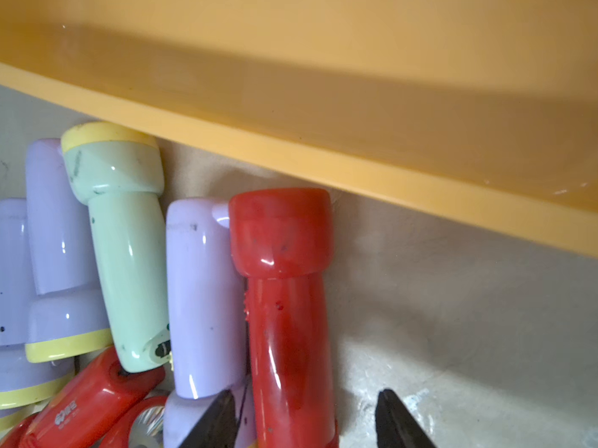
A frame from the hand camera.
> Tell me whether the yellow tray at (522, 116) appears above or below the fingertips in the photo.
Above
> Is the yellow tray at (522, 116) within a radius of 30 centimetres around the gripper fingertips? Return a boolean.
True
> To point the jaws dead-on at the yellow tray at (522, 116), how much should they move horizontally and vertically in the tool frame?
8.8 centimetres to the right and 8.0 centimetres up
